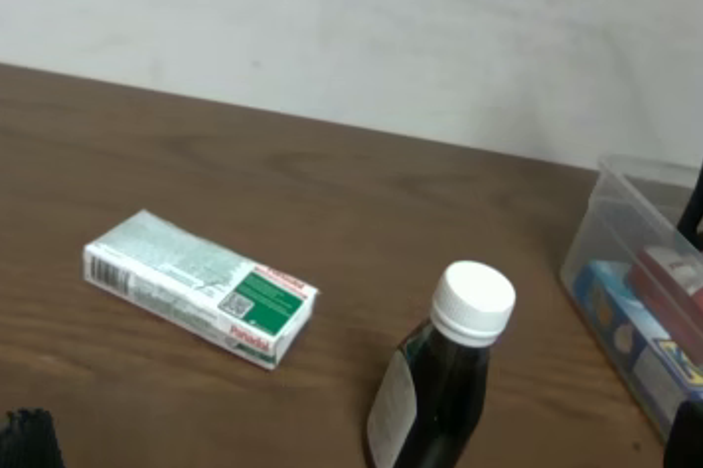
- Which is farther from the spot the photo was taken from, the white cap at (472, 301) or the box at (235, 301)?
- My answer is the box.
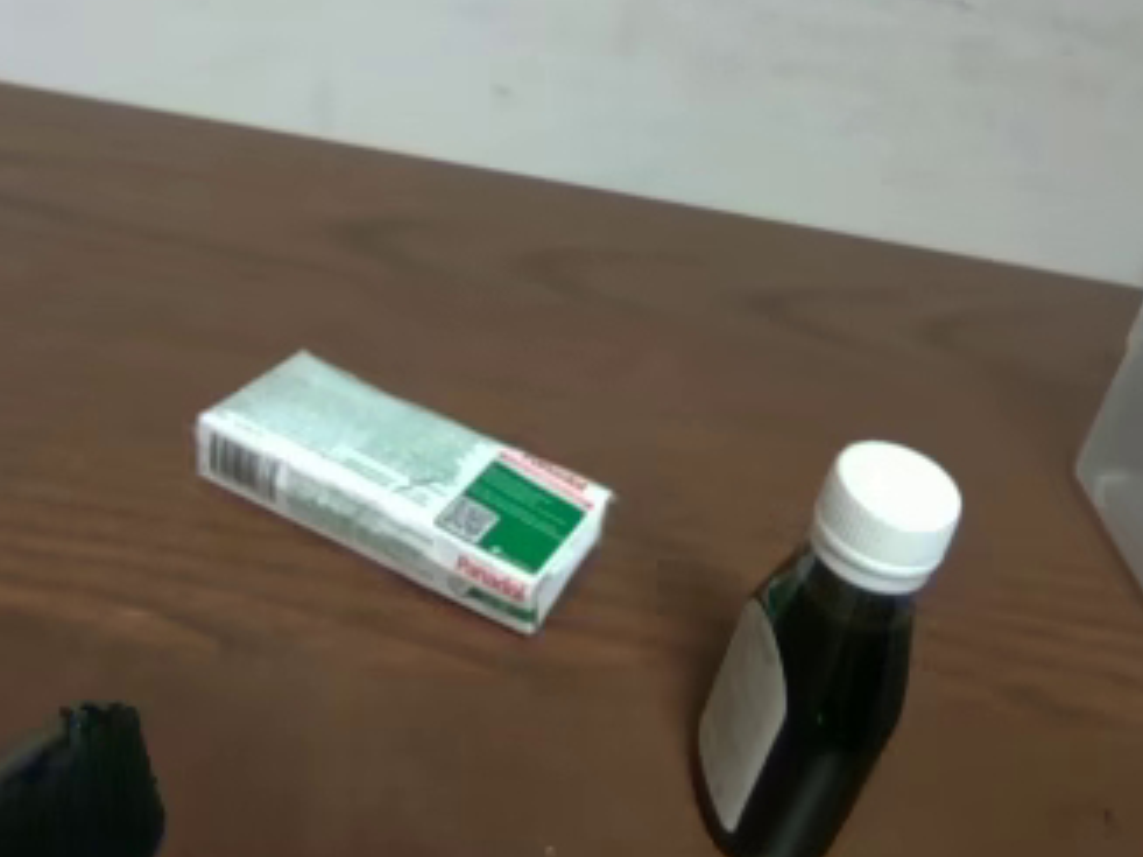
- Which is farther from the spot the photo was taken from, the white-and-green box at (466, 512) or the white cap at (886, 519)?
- My answer is the white-and-green box.
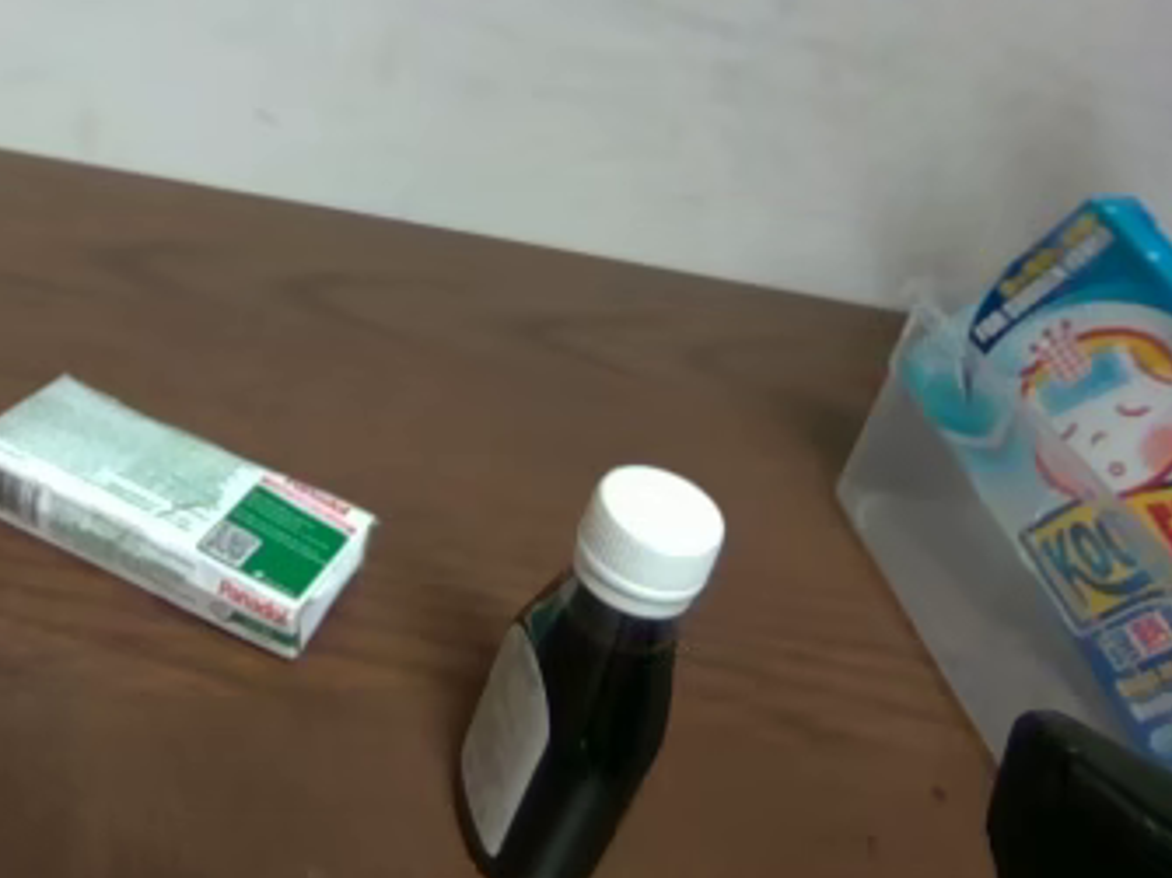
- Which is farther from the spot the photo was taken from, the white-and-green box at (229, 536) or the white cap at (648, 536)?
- My answer is the white-and-green box.
